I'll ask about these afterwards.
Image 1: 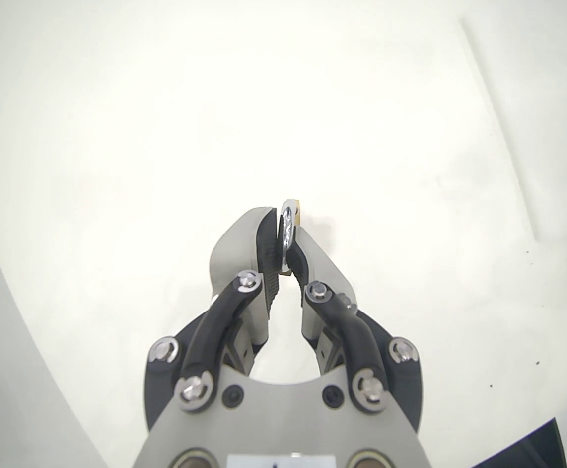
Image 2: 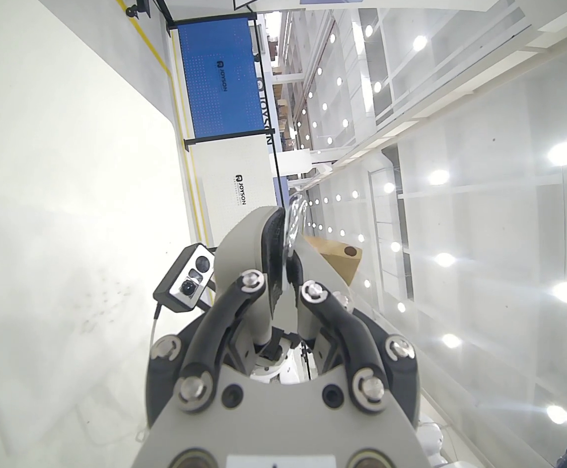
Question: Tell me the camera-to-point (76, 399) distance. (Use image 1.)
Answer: 198 mm

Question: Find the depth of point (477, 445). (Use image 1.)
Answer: 196 mm

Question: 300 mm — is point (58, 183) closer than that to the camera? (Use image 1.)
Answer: yep

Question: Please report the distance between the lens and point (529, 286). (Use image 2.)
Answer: 5409 mm

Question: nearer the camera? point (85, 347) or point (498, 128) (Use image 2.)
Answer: point (85, 347)

